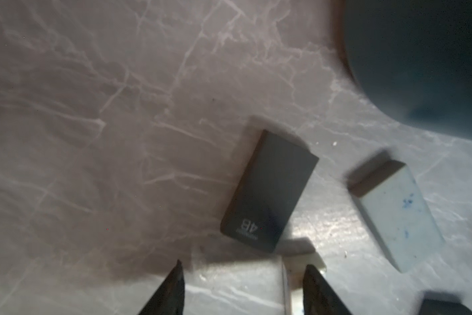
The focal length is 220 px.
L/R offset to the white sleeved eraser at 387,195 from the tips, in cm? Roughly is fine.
right: 6 centimetres
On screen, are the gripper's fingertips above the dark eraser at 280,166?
no
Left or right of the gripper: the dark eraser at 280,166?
right
